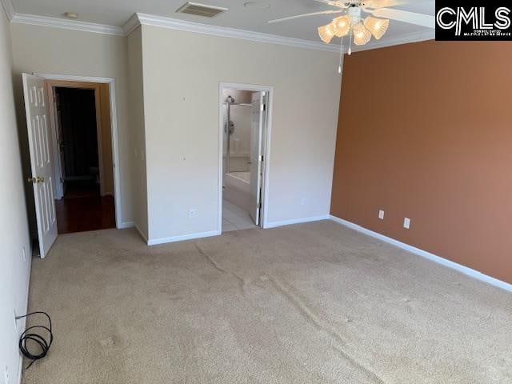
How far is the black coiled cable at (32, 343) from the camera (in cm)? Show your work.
Edges: (22, 315), (28, 368)
Actual span ≈ 37.0 cm
Span in the image = sqrt((28 - 22)^2 + (368 - 315)^2) = 53 px
Focal length ≈ 350 px
Depth = focal length * actual span / span in the image = 350 * 37.0 / 53 = 244.3 cm
